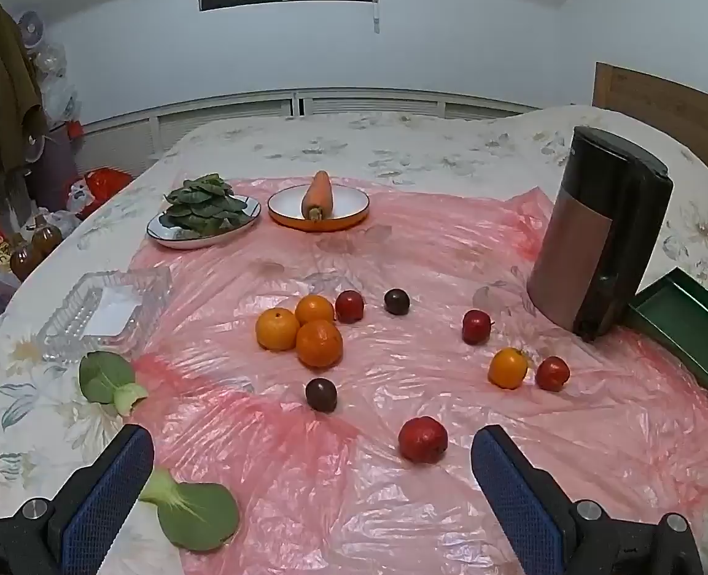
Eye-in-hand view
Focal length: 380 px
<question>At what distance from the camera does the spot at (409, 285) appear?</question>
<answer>Maybe 453 mm.</answer>
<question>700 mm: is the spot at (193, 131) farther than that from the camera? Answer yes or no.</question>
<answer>yes</answer>
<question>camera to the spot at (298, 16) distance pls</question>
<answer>Looks like 1600 mm.</answer>
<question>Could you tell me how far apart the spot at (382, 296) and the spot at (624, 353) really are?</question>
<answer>Best guess: 315 mm.</answer>
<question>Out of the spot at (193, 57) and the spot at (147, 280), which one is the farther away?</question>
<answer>My answer is the spot at (193, 57).</answer>
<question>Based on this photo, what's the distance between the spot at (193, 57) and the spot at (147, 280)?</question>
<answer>My estimate is 1814 mm.</answer>
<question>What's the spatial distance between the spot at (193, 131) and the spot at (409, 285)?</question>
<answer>Roughly 1231 mm in a straight line.</answer>
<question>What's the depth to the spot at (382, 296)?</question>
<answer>The depth is 432 mm.</answer>
